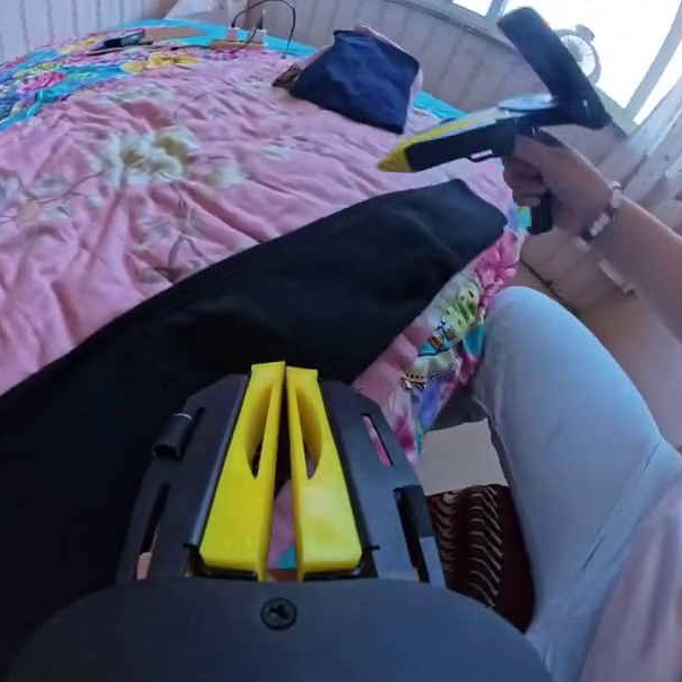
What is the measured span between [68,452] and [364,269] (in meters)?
0.288

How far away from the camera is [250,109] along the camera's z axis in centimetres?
48.0

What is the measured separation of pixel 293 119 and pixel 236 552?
0.621m

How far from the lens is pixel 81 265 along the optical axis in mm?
238

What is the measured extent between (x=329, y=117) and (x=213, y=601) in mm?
684

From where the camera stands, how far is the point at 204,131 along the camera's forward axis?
401 mm

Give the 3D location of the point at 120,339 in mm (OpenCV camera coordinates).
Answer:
(-167, -3, 206)

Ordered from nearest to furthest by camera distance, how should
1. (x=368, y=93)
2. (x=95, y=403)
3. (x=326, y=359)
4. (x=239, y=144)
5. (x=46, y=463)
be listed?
(x=46, y=463), (x=95, y=403), (x=326, y=359), (x=239, y=144), (x=368, y=93)

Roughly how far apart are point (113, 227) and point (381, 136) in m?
0.498

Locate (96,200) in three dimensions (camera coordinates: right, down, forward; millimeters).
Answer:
(-281, -175, 287)

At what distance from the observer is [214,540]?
57 mm

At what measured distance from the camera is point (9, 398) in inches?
5.84

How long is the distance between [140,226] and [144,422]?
0.220 metres

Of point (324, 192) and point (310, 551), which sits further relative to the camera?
point (324, 192)

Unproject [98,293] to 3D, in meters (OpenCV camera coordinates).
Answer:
(-0.209, -0.046, 0.226)

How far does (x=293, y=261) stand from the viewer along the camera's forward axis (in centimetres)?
28.0

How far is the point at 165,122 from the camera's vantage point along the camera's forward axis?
1.289ft

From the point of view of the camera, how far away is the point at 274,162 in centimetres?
38.8

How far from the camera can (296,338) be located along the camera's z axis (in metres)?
0.244

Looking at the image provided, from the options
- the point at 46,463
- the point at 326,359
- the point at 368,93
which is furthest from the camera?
the point at 368,93

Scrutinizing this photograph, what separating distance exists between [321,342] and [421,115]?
80.2 cm

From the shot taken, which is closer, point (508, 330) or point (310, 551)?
point (310, 551)
